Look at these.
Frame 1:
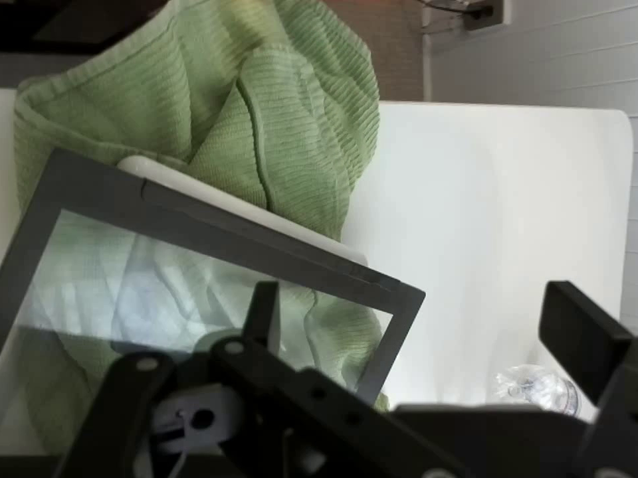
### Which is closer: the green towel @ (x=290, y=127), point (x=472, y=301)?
the green towel @ (x=290, y=127)

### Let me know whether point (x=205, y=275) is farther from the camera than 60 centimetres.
no

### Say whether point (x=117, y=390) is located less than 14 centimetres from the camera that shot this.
yes

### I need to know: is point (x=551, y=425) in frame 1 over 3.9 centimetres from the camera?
yes

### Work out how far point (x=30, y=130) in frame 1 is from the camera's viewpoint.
22.0 centimetres

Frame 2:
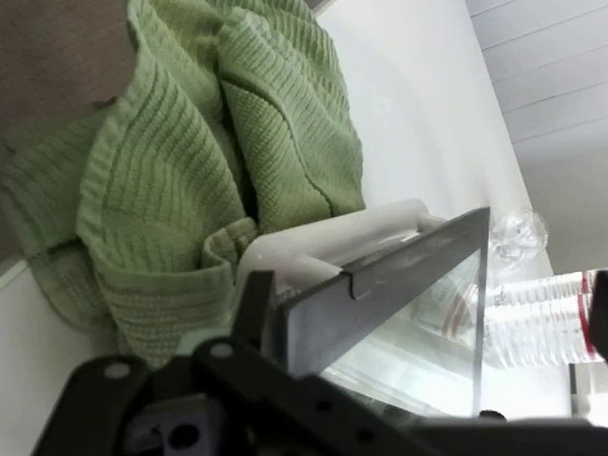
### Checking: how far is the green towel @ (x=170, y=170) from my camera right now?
21.2 centimetres

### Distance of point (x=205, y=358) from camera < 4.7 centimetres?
no

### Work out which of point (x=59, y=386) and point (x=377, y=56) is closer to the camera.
point (x=59, y=386)

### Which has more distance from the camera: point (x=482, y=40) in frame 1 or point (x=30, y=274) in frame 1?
point (x=482, y=40) in frame 1

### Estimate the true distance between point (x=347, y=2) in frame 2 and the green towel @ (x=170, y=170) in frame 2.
31.4 centimetres

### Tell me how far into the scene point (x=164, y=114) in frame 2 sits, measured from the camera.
20.7 centimetres

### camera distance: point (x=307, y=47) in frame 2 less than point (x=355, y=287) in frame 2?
no

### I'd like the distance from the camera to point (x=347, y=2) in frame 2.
46.8 centimetres

